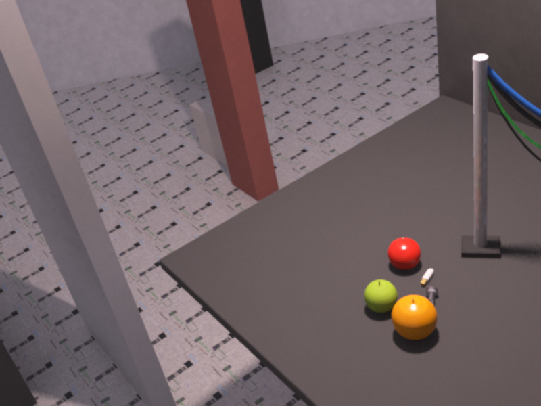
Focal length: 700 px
Relative to the camera, is the spot at 408,196 nearer than the plug at 427,277?
(A) Yes
(B) No

B

camera to the spot at 507,89 distance pls
(A) 1.21m
(B) 1.87m
(C) 0.50m
(D) 0.78m

A

How far is the spot at 480,195 from me, looking through this camera?
(A) 1.34m
(B) 1.93m

A

What is the distance between the camera and the spot at 274,232?
(A) 0.74m
(B) 1.60m
(C) 2.37m
(D) 1.09m

B

Find the distance between the spot at 55,397 and the camera.
(A) 1.78m
(B) 3.60m
(C) 2.53m

C

The spot at 412,325 or the spot at 185,388, farther from camera?
(A) the spot at 185,388
(B) the spot at 412,325

A

